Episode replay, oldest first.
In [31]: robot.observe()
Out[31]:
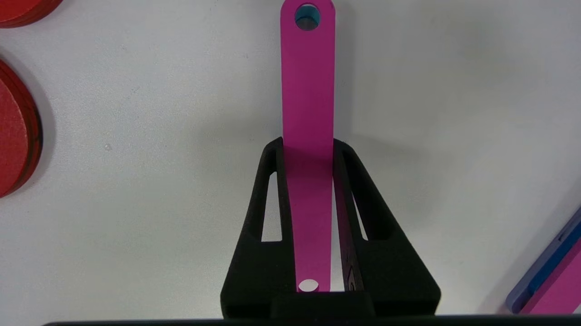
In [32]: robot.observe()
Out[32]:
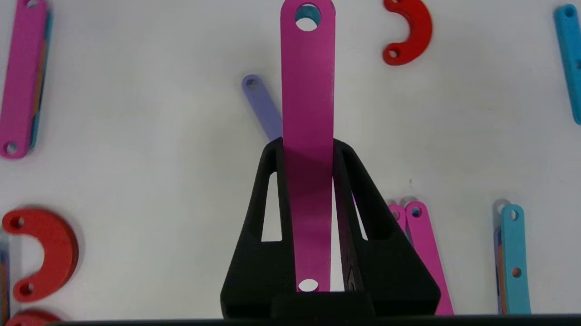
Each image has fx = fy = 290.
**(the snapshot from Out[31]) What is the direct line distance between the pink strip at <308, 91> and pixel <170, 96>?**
59 millimetres or so.

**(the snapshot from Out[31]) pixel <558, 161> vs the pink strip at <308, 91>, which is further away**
Looks like pixel <558, 161>.

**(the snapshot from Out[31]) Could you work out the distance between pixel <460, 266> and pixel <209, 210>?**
roughly 126 millimetres

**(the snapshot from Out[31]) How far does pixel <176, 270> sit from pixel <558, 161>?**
Around 187 millimetres, point to point.

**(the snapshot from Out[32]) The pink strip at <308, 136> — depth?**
Looks like 114 millimetres.

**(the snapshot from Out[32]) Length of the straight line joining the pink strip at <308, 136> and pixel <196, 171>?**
roughly 154 millimetres

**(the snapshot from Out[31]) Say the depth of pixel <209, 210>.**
That's 135 millimetres.

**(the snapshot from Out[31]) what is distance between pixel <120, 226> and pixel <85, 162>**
~33 millimetres

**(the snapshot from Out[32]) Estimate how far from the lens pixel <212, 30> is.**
Its depth is about 252 millimetres.

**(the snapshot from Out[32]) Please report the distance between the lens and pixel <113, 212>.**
Close to 234 millimetres.

